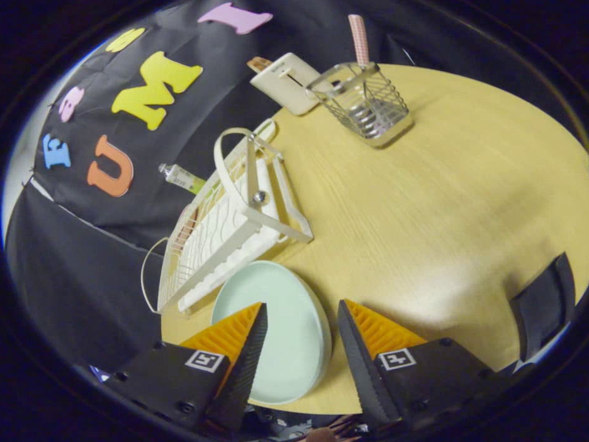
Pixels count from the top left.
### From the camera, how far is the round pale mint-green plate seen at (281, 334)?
16.9 centimeters

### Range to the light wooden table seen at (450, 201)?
12.4 centimeters

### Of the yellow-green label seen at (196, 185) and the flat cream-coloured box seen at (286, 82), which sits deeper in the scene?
the yellow-green label

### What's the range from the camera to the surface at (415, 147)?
17.8 centimeters

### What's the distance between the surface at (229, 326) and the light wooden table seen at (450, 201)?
18.5 centimeters

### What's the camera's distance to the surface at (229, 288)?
24.3 centimeters

